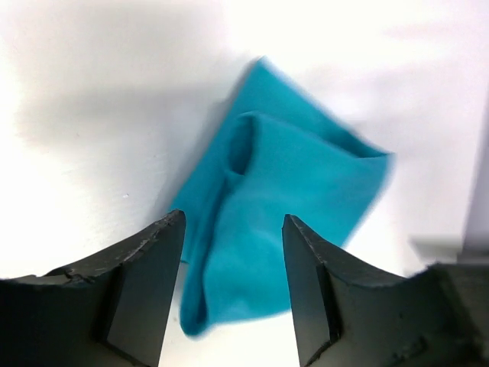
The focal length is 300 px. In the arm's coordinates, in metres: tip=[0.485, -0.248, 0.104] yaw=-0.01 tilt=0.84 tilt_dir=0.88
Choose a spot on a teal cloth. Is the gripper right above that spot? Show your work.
Teal cloth: pixel (279, 158)
Going straight down, the gripper lands at: (166, 181)
Error right in the image ~ 0.069 m
Error up in the image ~ 0.017 m
Image right, in the arm's axes = (cos(yaw), sin(yaw)) = (cos(-0.01), sin(-0.01)) = (1.000, -0.010)
Image up, in the arm's axes = (-sin(yaw), cos(yaw)) = (0.010, 1.000)
Move = error right * image right + error up * image up = 0.069 * (1.000, -0.010) + 0.017 * (0.010, 1.000) = (0.069, 0.016) m
Target = tip + move = (0.485, -0.248) + (0.069, 0.016) = (0.554, -0.232) m
Distance to move = sqrt(0.069**2 + 0.016**2) = 0.071 m
Lined up (within 0.02 m)? 0.071 >= 0.02, so no
